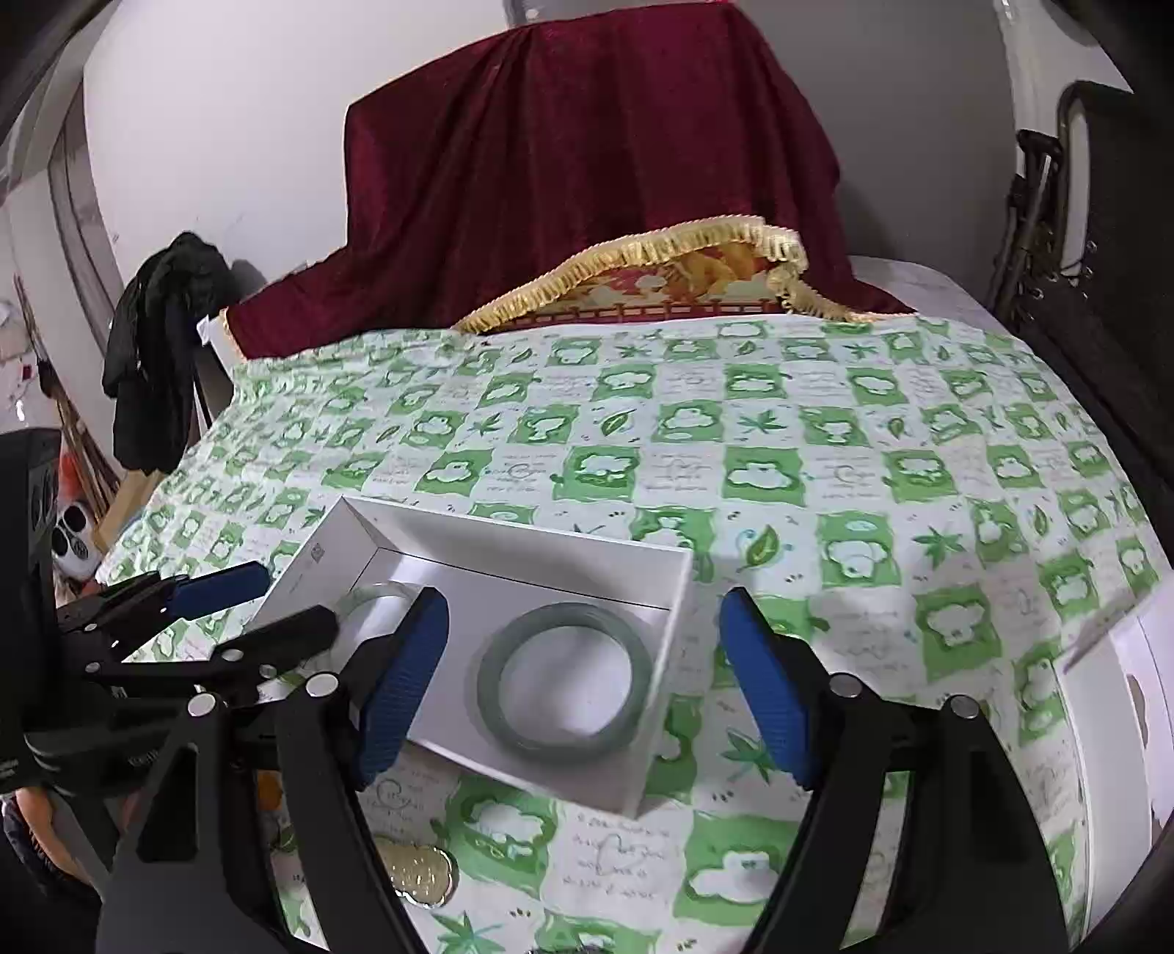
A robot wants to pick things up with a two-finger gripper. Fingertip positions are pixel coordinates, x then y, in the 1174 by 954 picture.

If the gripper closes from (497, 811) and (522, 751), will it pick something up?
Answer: Yes

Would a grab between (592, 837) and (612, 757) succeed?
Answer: No

